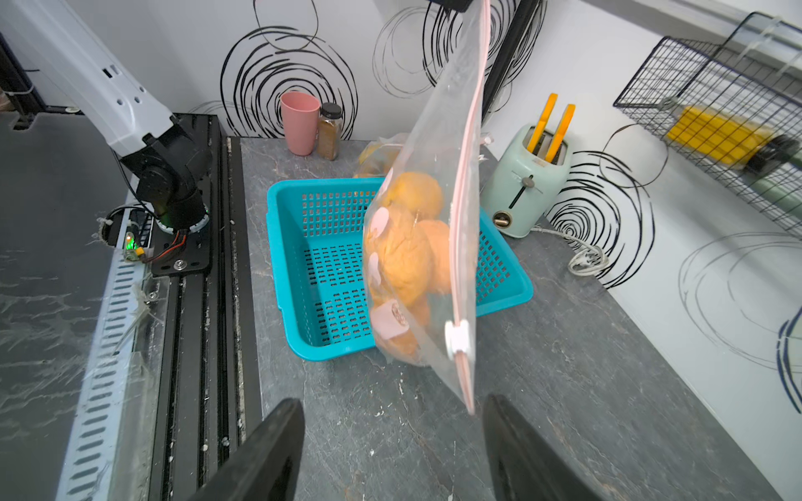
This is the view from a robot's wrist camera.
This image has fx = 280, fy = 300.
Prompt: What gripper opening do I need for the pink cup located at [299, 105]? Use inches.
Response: 2.8 inches.

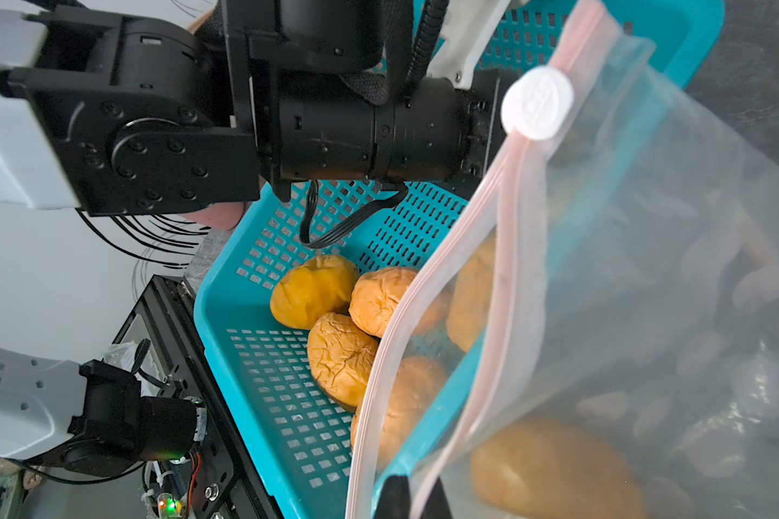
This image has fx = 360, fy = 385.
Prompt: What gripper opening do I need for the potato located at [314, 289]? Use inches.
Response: 1.8 inches.

